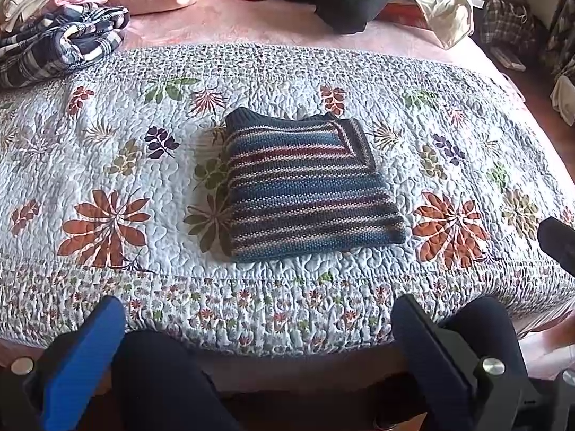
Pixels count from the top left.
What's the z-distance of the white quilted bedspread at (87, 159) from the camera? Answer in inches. 23.1 in
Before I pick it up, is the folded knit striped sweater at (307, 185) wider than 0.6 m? no
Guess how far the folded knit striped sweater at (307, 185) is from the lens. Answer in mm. 487 mm
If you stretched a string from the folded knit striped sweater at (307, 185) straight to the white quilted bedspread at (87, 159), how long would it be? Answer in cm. 43.3 cm
